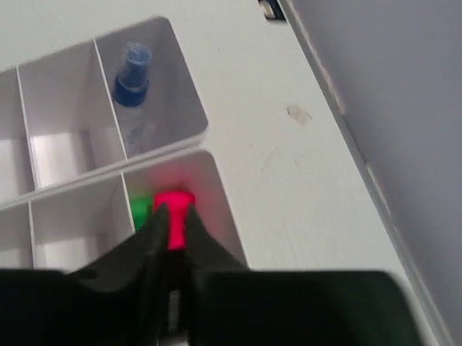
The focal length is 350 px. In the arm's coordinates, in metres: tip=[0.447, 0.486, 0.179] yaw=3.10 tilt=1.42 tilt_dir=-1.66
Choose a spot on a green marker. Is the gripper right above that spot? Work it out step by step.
Green marker: pixel (139, 212)
Going straight down, the gripper lands at: (125, 286)
Offset right in the picture ≈ -0.005 m, after correcting for the viewing angle (in raw pixels, the point is right of the landing spot)
Offset up in the picture ≈ 0.029 m
Picture right, in the arm's axes = (cos(yaw), sin(yaw)) = (cos(3.10), sin(3.10)) = (-0.999, 0.042)
Picture up, in the arm's axes = (-sin(yaw), cos(yaw)) = (-0.042, -0.999)
Move = offset right × picture right + offset up × picture up = -0.005 × (-0.999, 0.042) + 0.029 × (-0.042, -0.999) = (0.004, -0.029) m
Target = tip + move = (0.447, 0.486) + (0.004, -0.029) = (0.451, 0.457) m
Distance to move = √(0.004² + (-0.029)²) = 0.029 m
Lined up (within 0.02 m)? 0.029 ≥ 0.02, so no
